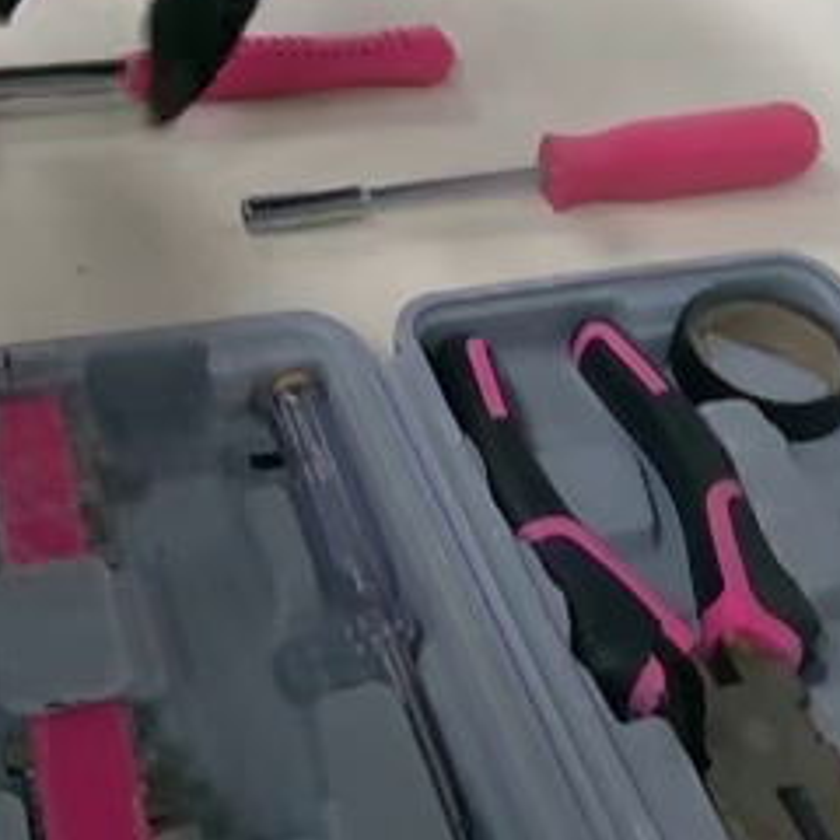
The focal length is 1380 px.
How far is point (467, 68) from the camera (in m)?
0.428
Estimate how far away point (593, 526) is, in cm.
27.6
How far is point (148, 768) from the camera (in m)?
0.230
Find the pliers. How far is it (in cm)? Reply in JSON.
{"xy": [715, 673], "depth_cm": 25.3}
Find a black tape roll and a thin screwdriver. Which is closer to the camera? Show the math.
Black tape roll: pixel (768, 323), depth: about 32.4 cm
Thin screwdriver: pixel (729, 148), depth: about 37.6 cm
Compare the depths: 32.4 < 37.6
Closer: black tape roll
